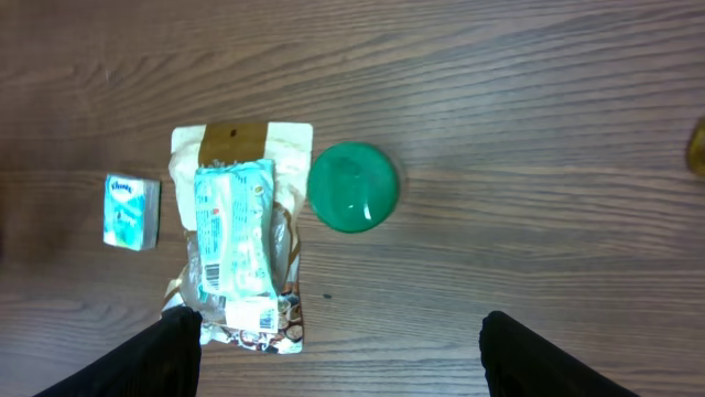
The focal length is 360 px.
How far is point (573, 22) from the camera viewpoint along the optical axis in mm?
283

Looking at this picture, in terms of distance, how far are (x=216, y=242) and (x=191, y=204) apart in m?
0.050

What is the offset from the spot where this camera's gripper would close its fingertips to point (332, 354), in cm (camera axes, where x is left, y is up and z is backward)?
(1.7, -12.4, -26.4)

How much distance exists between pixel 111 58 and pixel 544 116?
0.446 m

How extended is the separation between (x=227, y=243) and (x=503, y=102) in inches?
10.64

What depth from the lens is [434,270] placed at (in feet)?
1.071

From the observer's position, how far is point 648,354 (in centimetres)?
28.9

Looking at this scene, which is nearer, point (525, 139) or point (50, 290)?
point (525, 139)

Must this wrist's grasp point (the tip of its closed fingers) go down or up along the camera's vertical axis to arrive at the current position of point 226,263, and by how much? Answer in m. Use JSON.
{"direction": "down", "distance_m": 0.025}

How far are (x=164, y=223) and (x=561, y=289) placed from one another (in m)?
0.400

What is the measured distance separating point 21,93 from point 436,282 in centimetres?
53.0

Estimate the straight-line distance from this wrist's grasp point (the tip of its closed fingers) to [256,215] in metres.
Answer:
0.237

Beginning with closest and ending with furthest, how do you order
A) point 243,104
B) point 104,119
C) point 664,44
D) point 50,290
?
point 664,44 < point 243,104 < point 104,119 < point 50,290

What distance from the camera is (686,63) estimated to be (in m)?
0.267

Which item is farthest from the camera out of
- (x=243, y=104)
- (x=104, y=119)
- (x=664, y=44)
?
(x=104, y=119)

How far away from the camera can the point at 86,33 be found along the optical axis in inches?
15.74

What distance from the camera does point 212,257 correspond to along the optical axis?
0.324 metres

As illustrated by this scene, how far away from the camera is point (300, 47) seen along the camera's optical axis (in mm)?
340

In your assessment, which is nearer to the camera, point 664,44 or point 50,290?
point 664,44

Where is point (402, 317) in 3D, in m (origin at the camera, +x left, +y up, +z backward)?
(-0.050, -0.114, -0.337)

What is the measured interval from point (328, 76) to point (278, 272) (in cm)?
19.1

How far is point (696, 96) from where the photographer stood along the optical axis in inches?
10.52

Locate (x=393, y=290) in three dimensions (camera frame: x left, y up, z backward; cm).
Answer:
(-4.2, -8.8, -33.7)

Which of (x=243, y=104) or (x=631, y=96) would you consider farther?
(x=243, y=104)

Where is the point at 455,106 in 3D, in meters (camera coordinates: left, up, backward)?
(-0.092, 0.079, -0.310)

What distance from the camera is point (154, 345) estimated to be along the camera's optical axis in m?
0.073

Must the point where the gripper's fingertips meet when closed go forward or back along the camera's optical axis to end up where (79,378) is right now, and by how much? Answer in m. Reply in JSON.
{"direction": "back", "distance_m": 0.035}
